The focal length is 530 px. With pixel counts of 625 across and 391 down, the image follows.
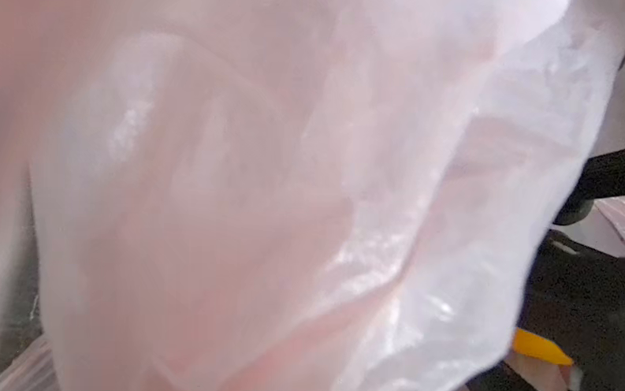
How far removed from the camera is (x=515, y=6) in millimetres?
68

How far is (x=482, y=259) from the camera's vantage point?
0.201 feet

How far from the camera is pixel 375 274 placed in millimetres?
57

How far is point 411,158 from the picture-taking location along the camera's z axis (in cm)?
5.9

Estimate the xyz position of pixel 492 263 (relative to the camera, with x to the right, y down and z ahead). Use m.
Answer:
(0.020, 0.007, 0.062)

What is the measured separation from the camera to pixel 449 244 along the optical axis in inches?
2.33

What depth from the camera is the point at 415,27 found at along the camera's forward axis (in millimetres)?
64

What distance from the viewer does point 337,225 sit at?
0.188ft

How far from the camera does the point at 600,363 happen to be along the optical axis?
3.98 inches

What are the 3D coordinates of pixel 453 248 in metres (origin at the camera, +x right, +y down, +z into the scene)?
(0.015, 0.005, 0.059)

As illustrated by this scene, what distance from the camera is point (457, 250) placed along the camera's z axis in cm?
6.0
